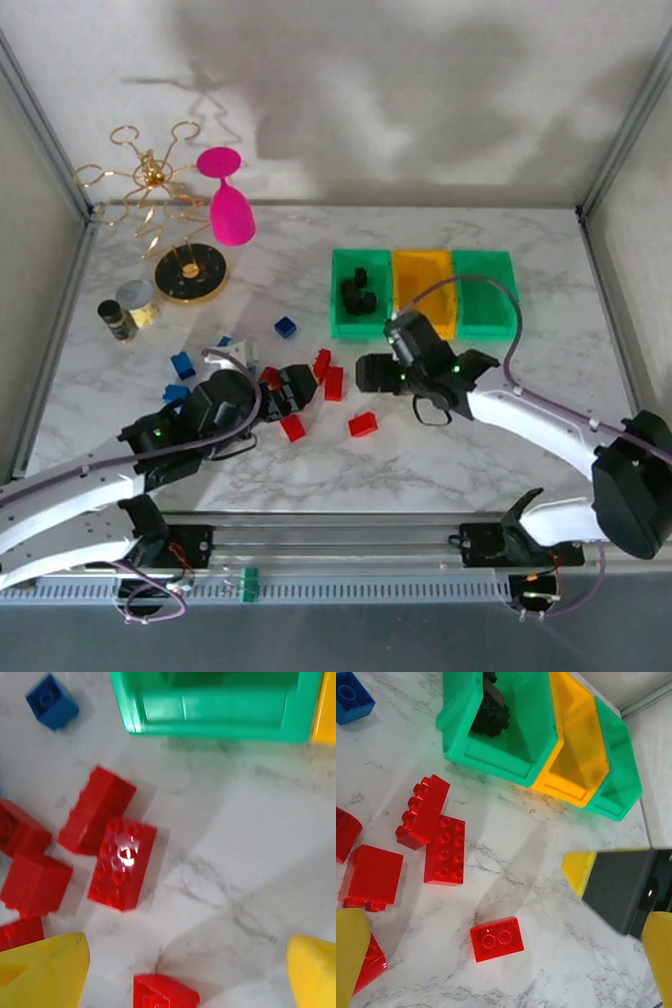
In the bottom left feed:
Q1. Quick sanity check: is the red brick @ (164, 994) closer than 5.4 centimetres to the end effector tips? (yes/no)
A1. no

